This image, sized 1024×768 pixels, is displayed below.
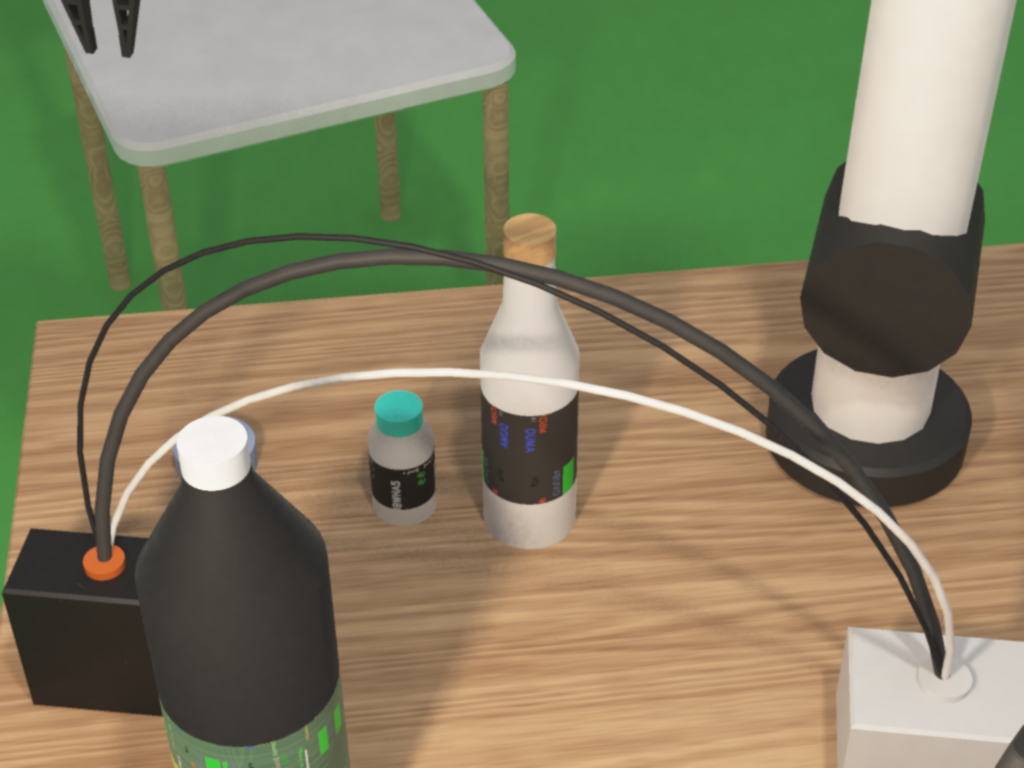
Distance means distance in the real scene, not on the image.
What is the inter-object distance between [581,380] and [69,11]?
42.6 centimetres

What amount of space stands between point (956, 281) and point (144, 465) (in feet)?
1.569

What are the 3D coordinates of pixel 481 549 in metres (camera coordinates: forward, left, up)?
(1.153, 0.020, -0.106)

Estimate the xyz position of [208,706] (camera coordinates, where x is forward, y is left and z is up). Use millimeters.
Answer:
(828, 139, -148)

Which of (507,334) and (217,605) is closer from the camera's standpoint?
(217,605)

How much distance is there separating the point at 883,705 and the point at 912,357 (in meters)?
0.231

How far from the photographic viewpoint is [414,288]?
2.366 m

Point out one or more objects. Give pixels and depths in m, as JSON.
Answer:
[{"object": "bottle", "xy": [529, 412], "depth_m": 1.075}]

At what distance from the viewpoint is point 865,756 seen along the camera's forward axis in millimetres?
981

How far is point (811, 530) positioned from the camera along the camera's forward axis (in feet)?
3.819

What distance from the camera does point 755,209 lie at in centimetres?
249.4

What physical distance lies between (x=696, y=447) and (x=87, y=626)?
43.2 cm

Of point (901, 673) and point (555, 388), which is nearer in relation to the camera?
point (901, 673)

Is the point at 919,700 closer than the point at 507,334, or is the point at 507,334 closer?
the point at 919,700

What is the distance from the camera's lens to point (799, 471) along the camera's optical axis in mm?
1185

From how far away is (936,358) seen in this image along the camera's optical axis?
109.6 centimetres

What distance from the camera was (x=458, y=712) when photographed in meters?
1.055

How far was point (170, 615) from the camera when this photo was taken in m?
0.798
